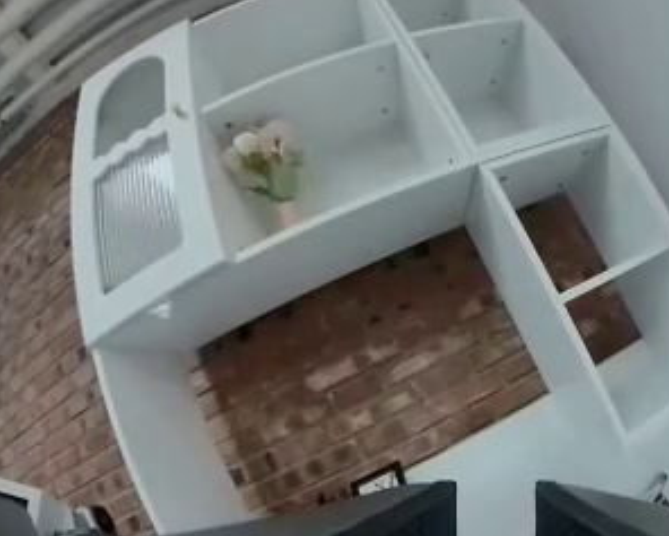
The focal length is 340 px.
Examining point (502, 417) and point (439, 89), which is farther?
point (502, 417)

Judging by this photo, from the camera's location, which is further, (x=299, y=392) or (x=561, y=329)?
(x=299, y=392)

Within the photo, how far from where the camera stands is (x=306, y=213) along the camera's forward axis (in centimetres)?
77.3

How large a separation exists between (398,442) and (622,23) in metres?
0.947

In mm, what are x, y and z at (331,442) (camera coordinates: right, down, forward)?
(-28, 383, 738)

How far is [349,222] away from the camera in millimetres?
569

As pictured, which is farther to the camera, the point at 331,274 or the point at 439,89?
the point at 331,274

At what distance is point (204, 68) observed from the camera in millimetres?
829

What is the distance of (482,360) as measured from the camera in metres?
0.698

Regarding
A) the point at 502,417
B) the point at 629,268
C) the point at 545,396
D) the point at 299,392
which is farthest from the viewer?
the point at 299,392

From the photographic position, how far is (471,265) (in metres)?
0.768

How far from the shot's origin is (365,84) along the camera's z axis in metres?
0.720

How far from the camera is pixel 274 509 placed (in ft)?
2.391

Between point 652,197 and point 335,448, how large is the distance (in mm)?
835

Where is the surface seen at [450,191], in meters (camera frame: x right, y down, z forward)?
(0.194, -0.139, 0.575)

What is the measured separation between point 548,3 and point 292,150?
626 mm

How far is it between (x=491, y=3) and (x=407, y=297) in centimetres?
75.8

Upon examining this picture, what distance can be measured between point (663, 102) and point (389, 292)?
67.6 cm

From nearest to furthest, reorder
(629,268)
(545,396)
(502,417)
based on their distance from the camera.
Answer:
(629,268) → (545,396) → (502,417)

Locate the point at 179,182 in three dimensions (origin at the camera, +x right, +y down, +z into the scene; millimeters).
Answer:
(-262, -142, 607)

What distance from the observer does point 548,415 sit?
55.3cm

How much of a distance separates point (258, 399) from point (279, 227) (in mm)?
390

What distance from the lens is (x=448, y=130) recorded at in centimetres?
54.4
